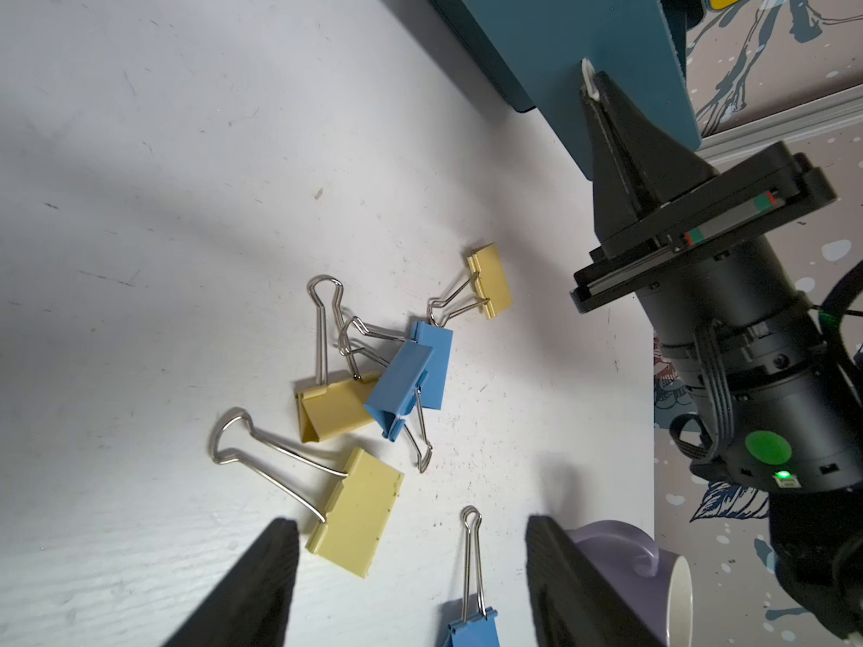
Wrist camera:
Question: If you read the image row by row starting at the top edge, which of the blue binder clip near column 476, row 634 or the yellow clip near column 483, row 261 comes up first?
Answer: the yellow clip

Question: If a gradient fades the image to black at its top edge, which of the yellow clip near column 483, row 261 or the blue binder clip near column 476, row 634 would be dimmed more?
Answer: the yellow clip

